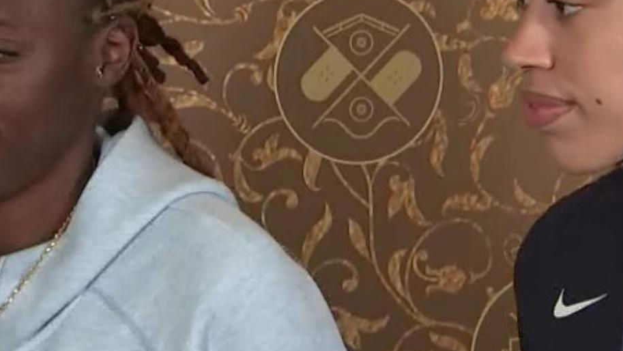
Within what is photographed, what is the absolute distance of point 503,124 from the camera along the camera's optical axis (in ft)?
6.10

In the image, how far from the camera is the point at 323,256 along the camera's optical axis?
1828 mm

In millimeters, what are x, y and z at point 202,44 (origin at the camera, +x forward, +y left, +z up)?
(1774, 128, 153)

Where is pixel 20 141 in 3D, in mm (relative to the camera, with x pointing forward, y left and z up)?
(1310, 253, 30)

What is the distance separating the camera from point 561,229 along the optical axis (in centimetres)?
143

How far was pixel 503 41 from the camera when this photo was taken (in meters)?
1.85

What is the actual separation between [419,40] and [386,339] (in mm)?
363

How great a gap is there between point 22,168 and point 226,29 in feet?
1.67

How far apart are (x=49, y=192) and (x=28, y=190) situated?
0.02m

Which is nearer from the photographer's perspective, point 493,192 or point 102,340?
point 102,340

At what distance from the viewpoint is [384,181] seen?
1.84 m

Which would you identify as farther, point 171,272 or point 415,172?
point 415,172

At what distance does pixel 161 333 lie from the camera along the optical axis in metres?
1.31

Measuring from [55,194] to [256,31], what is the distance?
486 mm

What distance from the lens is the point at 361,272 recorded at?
184 centimetres

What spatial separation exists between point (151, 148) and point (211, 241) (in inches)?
4.8

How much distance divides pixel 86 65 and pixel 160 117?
16cm

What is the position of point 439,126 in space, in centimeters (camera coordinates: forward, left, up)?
(185, -16, 6)

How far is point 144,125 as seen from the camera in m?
1.41

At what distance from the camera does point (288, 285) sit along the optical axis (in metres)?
1.33

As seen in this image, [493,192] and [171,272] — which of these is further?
[493,192]
